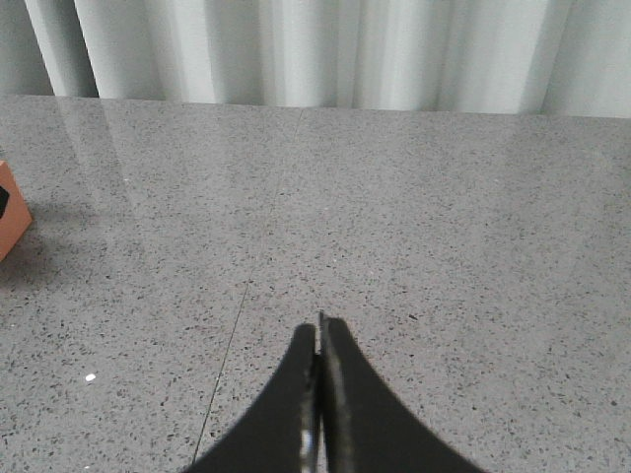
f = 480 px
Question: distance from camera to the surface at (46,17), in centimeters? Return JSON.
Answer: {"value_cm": 61.0}

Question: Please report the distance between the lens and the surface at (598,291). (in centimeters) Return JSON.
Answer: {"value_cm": 36.5}

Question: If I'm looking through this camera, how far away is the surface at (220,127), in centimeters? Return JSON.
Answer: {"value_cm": 58.8}

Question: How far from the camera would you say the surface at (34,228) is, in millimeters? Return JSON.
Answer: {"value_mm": 426}

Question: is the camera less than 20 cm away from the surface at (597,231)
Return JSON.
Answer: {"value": false}

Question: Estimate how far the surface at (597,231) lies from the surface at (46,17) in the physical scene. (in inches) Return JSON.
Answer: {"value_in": 26.1}

